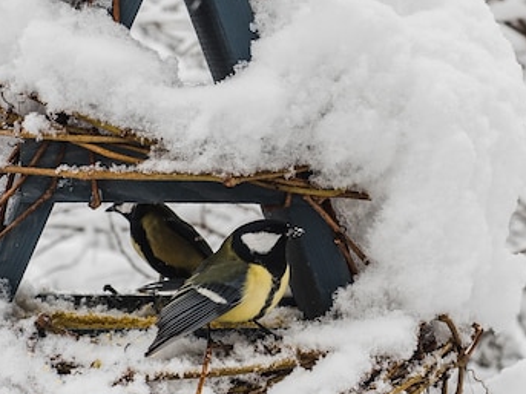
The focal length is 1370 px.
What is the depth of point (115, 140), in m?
0.83
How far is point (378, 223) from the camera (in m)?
0.89
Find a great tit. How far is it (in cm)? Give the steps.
Location: (230, 282)
Edge pixels: (146, 354), (298, 229)
Apparent size = sqrt((298 - 146)**2 + (354 - 229)**2) = 197 px
True size ~ 12.5 cm
Distance from the camera = focal length * true size / apparent size = 1370 * 12.5 / 197 = 86.9 cm
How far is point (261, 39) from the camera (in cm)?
88.2
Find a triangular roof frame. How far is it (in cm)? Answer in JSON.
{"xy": [221, 55], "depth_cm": 90.9}
